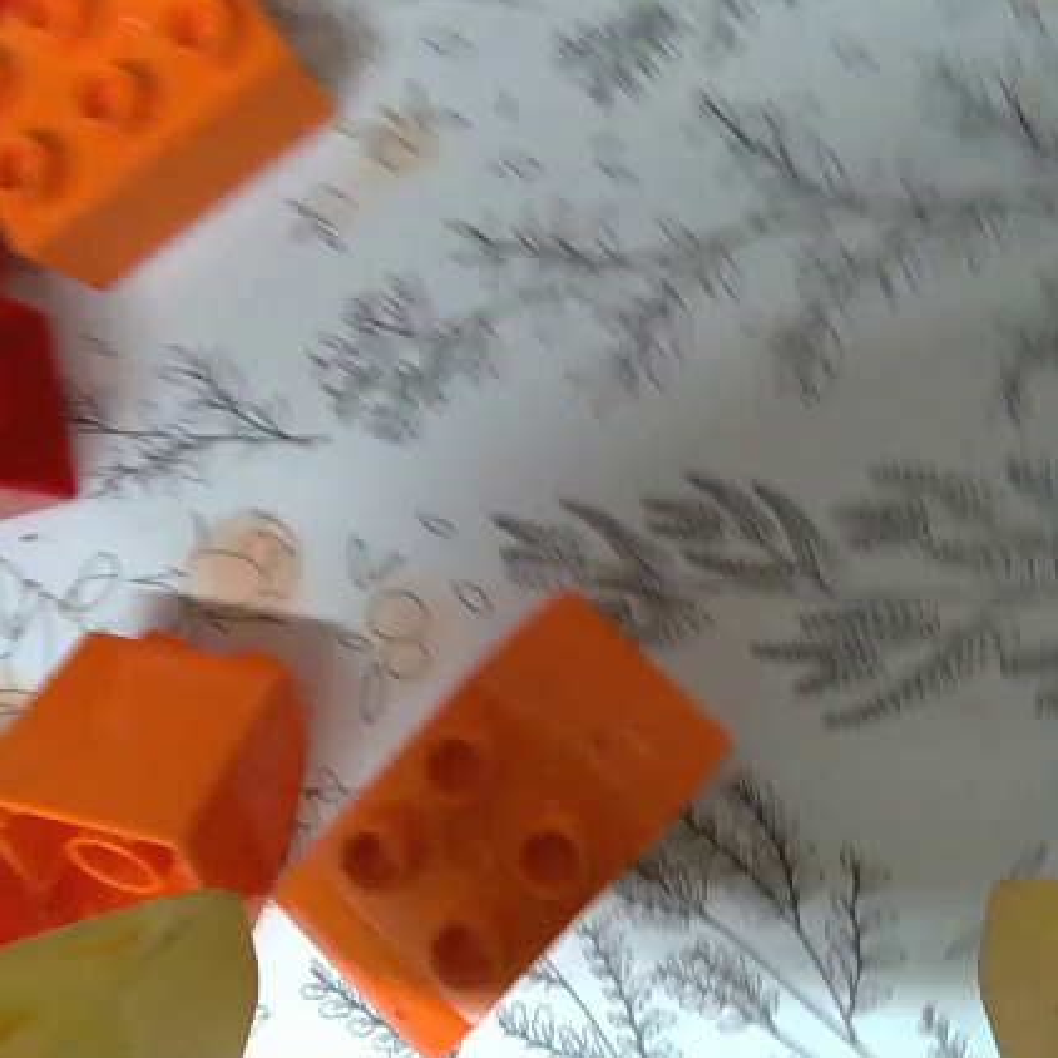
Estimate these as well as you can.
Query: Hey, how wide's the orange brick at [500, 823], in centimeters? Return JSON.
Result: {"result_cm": 3.0}
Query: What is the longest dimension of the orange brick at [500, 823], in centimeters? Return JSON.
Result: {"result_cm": 5.8}
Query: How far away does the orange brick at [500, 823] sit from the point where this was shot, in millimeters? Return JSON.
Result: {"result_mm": 122}
